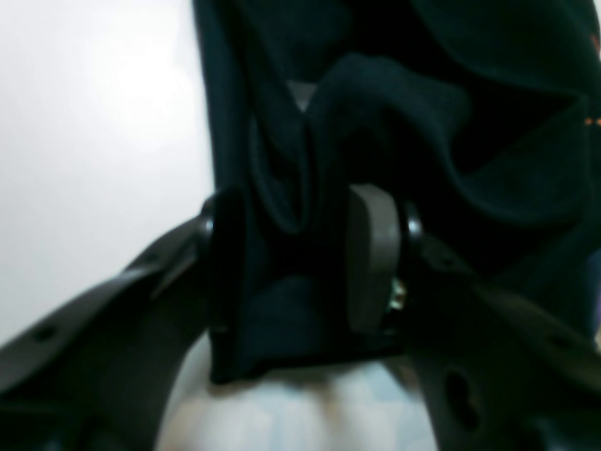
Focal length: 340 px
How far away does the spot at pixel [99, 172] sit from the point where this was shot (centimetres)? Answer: 14.0 centimetres
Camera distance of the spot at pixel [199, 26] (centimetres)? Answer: 15.4 centimetres
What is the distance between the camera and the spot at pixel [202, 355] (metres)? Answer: 0.143 metres
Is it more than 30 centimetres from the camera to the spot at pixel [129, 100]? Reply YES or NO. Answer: NO
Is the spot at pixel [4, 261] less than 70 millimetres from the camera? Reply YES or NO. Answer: NO
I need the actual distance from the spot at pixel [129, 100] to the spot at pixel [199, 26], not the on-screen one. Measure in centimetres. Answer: 4.6 centimetres
